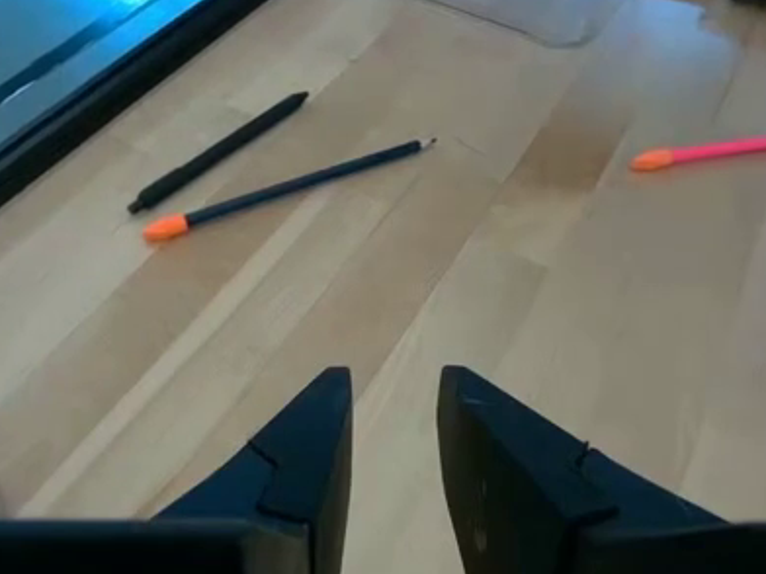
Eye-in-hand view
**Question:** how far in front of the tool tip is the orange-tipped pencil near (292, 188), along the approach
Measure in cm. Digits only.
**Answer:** 27.8

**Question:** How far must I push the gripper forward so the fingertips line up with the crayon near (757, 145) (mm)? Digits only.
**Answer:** 312

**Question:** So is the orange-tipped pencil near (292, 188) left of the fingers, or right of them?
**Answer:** left

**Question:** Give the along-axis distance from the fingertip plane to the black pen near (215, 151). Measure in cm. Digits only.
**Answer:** 30.1

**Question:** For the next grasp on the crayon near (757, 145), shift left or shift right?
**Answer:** right

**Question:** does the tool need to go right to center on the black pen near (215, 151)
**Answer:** No.

